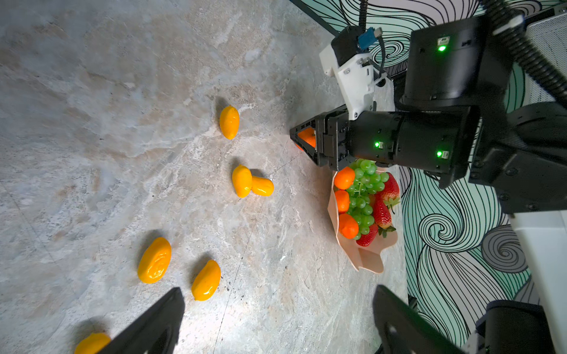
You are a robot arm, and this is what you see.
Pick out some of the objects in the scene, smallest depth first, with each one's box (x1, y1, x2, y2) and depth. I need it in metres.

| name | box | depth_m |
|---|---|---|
| yellow mango | [138, 237, 172, 284] | 0.185 |
| yellow mango | [191, 260, 221, 301] | 0.216 |
| yellow mango | [220, 106, 239, 140] | 0.241 |
| yellow mango | [232, 165, 252, 198] | 0.249 |
| yellow mango | [252, 176, 274, 196] | 0.272 |
| red strawberry | [373, 199, 396, 238] | 0.384 |
| red strawberry | [356, 224, 379, 247] | 0.389 |
| beige fruit bowl | [328, 172, 398, 273] | 0.390 |
| red strawberry | [377, 172, 400, 208] | 0.395 |

